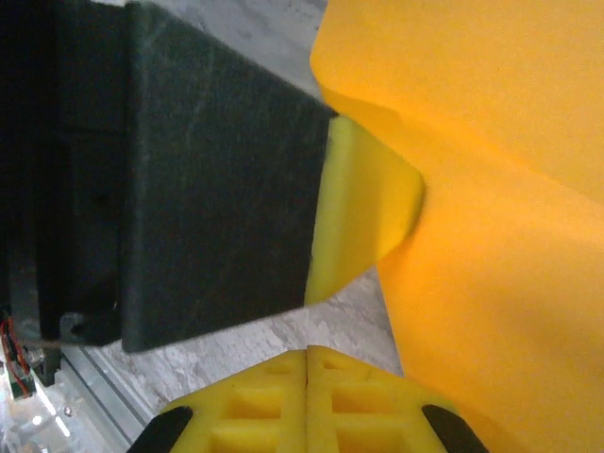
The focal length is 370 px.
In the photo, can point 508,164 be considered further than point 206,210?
Yes

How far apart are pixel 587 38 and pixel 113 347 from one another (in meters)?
0.255

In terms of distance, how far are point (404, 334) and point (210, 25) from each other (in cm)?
11.9

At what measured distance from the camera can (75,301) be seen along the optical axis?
2.69 inches

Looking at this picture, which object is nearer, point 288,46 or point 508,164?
point 508,164

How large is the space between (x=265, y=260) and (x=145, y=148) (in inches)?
1.04

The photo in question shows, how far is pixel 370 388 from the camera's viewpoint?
0.233 feet

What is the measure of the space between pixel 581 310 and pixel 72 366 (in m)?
0.324

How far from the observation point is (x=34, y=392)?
12.35 inches

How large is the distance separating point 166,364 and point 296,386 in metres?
0.141

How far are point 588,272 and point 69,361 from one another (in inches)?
13.05

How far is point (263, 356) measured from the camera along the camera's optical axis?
5.55 inches

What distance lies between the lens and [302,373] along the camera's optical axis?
76 millimetres

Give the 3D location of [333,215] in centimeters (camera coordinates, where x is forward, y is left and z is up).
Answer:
(6.5, -0.5, 0.2)

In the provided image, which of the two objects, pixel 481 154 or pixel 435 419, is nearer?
pixel 435 419

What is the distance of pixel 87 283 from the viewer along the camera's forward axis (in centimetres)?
6.8

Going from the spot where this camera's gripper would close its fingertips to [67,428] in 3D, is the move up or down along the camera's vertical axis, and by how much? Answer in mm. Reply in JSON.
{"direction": "down", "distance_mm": 137}

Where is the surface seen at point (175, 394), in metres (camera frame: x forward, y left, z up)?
(0.188, 0.066, -0.086)

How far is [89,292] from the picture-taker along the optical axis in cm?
6.8

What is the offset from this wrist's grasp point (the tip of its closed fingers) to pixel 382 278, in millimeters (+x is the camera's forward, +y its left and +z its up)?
(11, -21, 21)

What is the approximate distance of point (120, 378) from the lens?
22.9 cm

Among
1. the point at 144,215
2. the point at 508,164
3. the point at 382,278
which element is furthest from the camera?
the point at 382,278

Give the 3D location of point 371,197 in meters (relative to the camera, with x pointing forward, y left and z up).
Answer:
(0.071, -0.013, 0.006)

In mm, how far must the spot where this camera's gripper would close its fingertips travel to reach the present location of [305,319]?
32

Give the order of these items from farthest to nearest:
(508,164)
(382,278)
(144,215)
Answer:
(382,278) > (508,164) > (144,215)

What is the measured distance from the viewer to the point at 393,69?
92mm

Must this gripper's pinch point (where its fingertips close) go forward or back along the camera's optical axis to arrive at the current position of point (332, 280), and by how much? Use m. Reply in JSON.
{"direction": "back", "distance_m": 0.025}
